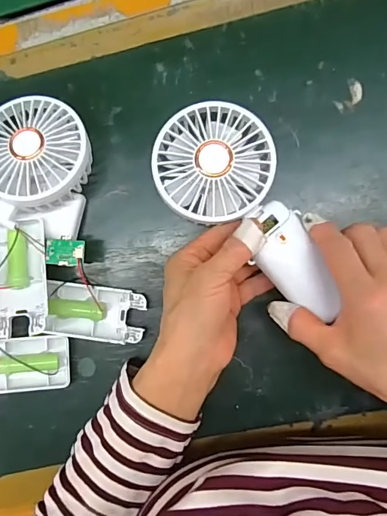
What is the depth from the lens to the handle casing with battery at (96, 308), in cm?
37.1
